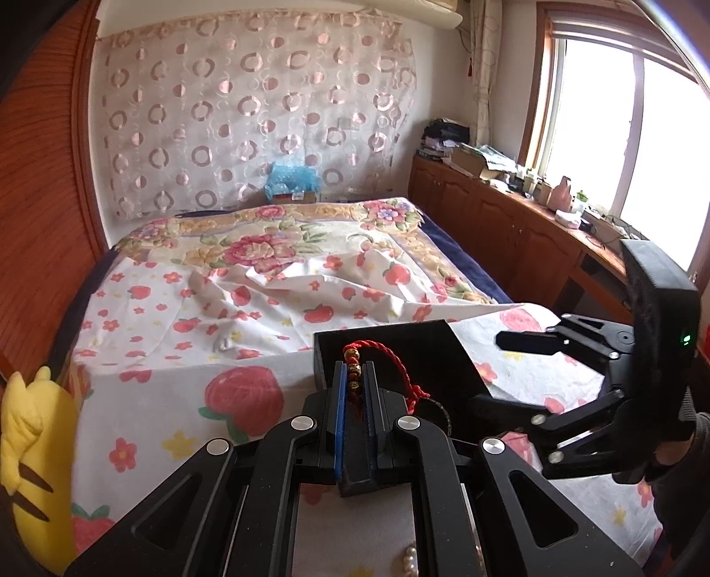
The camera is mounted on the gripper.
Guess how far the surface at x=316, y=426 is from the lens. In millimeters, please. 76 mm
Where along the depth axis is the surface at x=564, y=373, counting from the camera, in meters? 0.282 m
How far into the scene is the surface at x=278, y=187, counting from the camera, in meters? 1.713 m
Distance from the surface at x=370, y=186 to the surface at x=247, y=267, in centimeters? 151.2 cm
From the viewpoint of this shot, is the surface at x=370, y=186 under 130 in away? Yes
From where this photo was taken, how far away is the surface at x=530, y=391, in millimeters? 258 mm
